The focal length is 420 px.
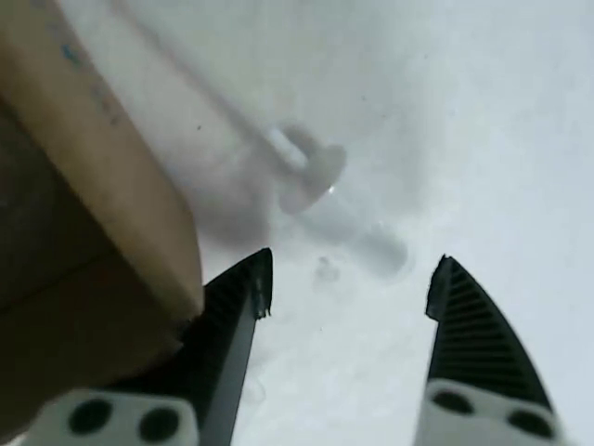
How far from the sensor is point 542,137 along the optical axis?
6.28 inches

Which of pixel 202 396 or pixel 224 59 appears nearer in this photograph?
pixel 202 396

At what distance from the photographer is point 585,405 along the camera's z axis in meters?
0.225

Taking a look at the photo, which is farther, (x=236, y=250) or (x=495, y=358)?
(x=236, y=250)

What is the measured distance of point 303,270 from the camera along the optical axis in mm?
147

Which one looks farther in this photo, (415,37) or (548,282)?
(548,282)

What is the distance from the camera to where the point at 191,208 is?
0.428 ft

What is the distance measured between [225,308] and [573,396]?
0.209 metres

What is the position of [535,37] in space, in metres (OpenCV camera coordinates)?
(0.084, -0.062, 0.145)

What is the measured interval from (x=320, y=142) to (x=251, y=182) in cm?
2.5

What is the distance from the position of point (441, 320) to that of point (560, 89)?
0.346ft

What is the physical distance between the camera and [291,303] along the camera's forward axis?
0.490ft

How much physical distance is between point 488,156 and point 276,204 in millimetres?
81

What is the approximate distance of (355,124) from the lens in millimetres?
136

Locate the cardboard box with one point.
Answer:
(88, 186)

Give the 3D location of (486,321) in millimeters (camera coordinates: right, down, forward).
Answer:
(48, 26, 105)

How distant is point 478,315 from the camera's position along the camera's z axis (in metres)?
0.107

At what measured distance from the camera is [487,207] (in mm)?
162

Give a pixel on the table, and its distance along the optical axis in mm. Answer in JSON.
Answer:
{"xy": [520, 111], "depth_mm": 153}
